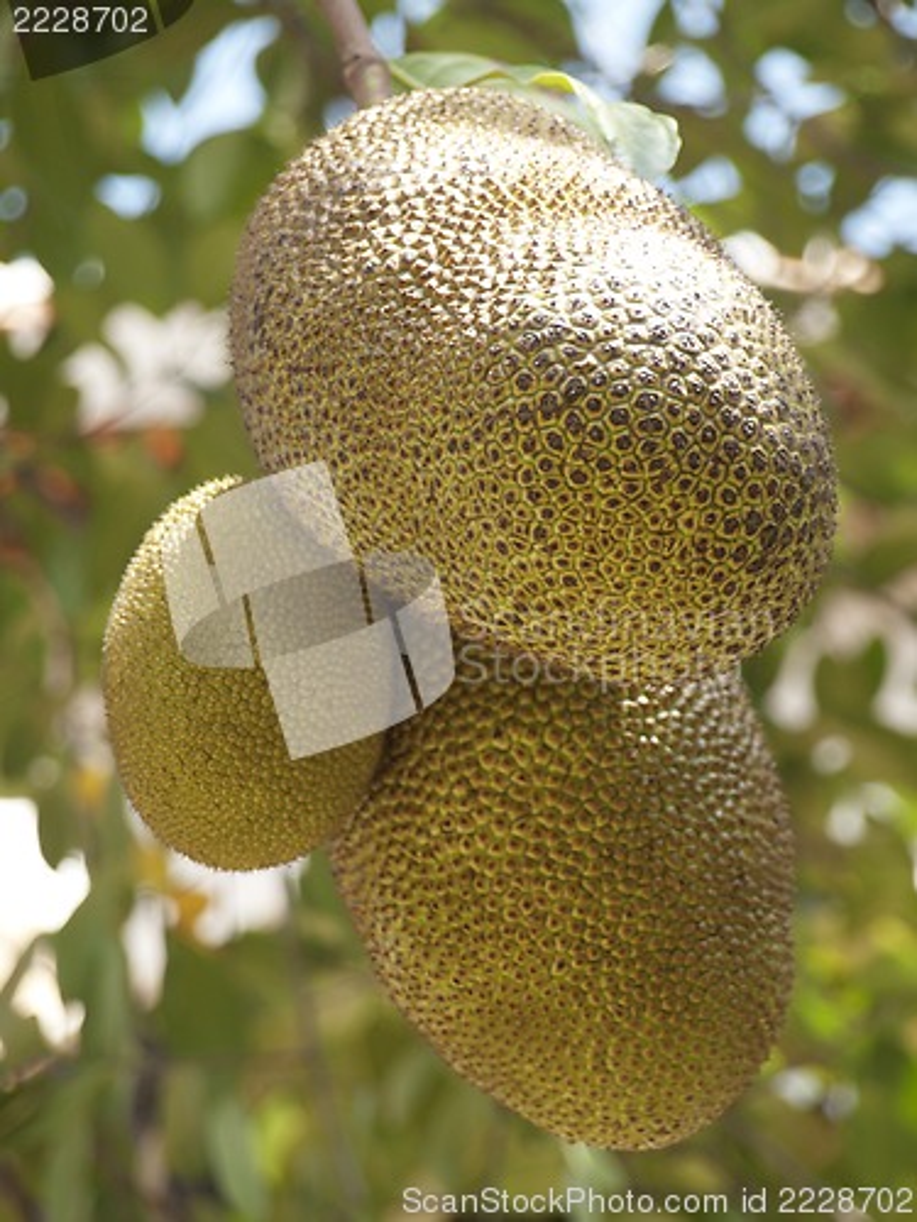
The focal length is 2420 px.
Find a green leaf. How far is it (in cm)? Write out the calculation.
Location: (558, 96)
Endpoints: (407, 54), (678, 147)
Apparent size = √((678 − 407)² + (147 − 54)²) = 287 px
Physical size ≈ 13.2 cm
Distance = focal length × physical size / apparent size = 2420 × 13.2 / 287 = 111.3 cm
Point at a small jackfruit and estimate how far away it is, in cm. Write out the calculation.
Location: (534, 387)
Endpoints: (289, 167), (793, 617)
Apparent size = √((793 − 289)² + (617 − 167)²) = 676 px
Physical size ≈ 26.6 cm
Distance = focal length × physical size / apparent size = 2420 × 26.6 / 676 = 95.2 cm
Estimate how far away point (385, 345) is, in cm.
96.3
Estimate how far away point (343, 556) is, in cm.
103.8
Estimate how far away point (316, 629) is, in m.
1.06
